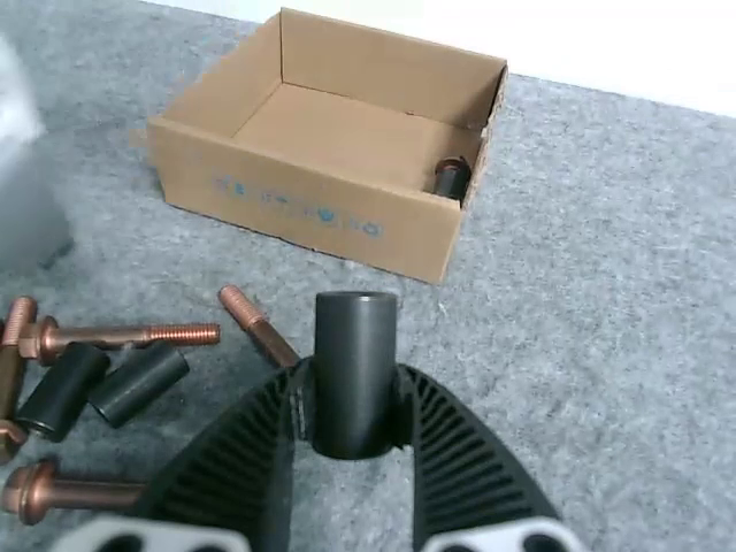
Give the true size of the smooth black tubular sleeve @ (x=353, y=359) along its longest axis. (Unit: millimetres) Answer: 38 mm
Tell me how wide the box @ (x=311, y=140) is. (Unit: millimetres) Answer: 154 mm
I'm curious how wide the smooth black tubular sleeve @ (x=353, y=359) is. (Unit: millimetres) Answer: 19 mm
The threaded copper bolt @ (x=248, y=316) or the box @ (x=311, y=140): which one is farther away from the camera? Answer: The box
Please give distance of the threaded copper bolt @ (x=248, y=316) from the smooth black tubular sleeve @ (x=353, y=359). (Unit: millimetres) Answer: 121 mm
